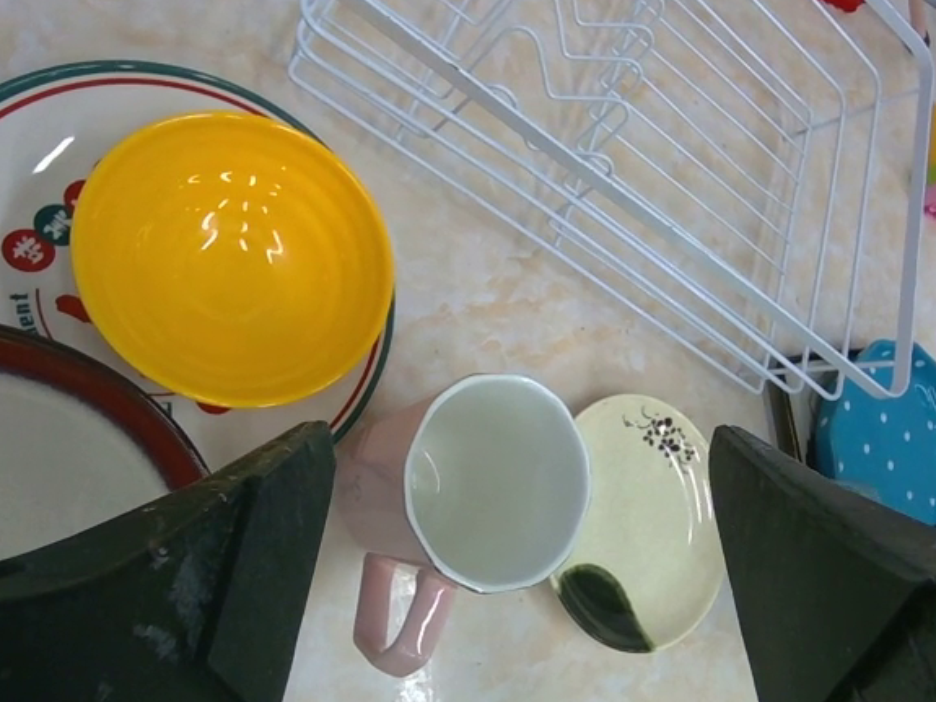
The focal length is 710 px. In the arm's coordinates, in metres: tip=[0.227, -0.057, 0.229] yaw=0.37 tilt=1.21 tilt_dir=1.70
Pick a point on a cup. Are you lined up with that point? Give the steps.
Cup: pixel (463, 474)
Going straight down, the gripper lands at: (273, 502)
Offset right in the picture ≈ 0.082 m
Offset up in the picture ≈ 0.014 m
Picture right, in the arm's axes = (cos(yaw), sin(yaw)) = (cos(0.37), sin(0.37)) = (0.932, 0.362)
Picture up, in the arm's axes = (-sin(yaw), cos(yaw)) = (-0.362, 0.932)
Move = offset right × picture right + offset up × picture up = 0.082 × (0.932, 0.362) + 0.014 × (-0.362, 0.932) = (0.071, 0.043) m
New position = tip + move = (0.227, -0.057) + (0.071, 0.043) = (0.298, -0.014) m
Length of the move = √(0.071² + 0.043²) = 0.083 m
Lined up (within 0.02 m)? 0.083 ≥ 0.02, so no
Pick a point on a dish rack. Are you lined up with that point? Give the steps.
Dish rack: pixel (645, 101)
Going straight down, the gripper lands at: (273, 502)
Offset right in the picture ≈ 0.242 m
Offset up in the picture ≈ 0.301 m
Picture right, in the arm's axes = (cos(yaw), sin(yaw)) = (cos(0.37), sin(0.37)) = (0.932, 0.362)
Picture up, in the arm's axes = (-sin(yaw), cos(yaw)) = (-0.362, 0.932)
Move = offset right × picture right + offset up × picture up = 0.242 × (0.932, 0.362) + 0.301 × (-0.362, 0.932) = (0.117, 0.368) m
New position = tip + move = (0.227, -0.057) + (0.117, 0.368) = (0.344, 0.311) m
Length of the move = √(0.117² + 0.368²) = 0.386 m
Lined up (within 0.02 m)? 0.386 ≥ 0.02, so no
